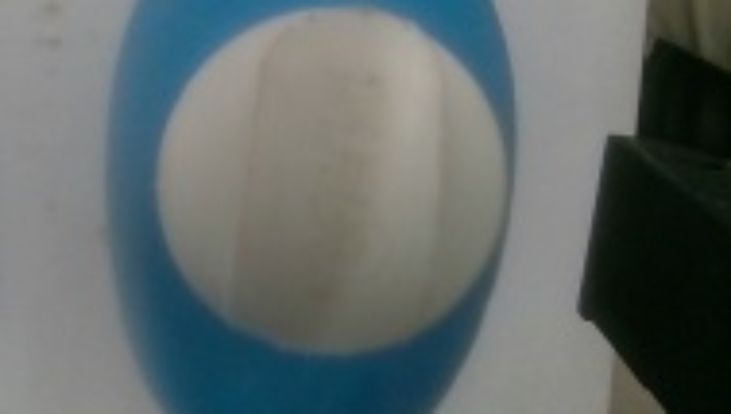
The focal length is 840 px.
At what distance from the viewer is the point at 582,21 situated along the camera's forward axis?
10.66 inches

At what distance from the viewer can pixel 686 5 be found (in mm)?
443

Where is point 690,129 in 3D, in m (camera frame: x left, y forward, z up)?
(-0.195, 0.561, 0.049)

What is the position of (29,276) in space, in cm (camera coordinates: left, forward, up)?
(10.8, 25.8, -2.3)

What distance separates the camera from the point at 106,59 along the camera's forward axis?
0.25 metres

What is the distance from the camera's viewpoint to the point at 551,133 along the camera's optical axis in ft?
0.90

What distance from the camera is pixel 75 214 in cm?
25.7

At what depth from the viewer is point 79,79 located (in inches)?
9.83

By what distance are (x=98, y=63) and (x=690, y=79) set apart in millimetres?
416

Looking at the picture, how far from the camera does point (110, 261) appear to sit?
0.853 feet

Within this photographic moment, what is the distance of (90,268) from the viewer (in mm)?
260

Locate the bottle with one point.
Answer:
[311,199]
